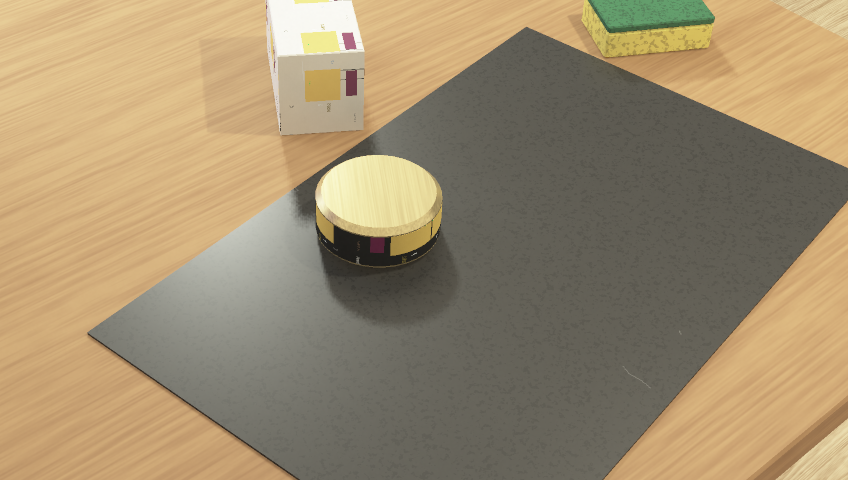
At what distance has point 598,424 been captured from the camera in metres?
0.770

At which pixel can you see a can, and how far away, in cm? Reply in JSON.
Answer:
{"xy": [378, 211], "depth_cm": 85.4}

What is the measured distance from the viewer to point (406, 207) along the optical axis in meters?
0.858

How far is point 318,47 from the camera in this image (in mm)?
936

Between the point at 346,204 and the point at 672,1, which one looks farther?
the point at 672,1

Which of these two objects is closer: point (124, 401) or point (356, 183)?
point (124, 401)

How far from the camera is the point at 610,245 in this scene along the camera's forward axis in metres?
0.892

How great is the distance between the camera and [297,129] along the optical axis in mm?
970

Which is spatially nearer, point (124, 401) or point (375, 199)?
point (124, 401)

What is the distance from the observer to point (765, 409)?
0.787 m

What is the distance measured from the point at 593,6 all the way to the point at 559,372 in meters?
0.395

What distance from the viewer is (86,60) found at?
3.397ft

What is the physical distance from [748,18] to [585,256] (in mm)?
362

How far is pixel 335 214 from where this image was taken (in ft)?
2.787

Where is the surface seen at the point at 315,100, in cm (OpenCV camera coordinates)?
(-7.9, -10.2, 95.6)

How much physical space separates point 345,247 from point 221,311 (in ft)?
0.299

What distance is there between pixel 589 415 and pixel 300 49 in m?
0.343

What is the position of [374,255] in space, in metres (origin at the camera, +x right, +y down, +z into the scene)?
(-0.032, 0.010, 0.852)
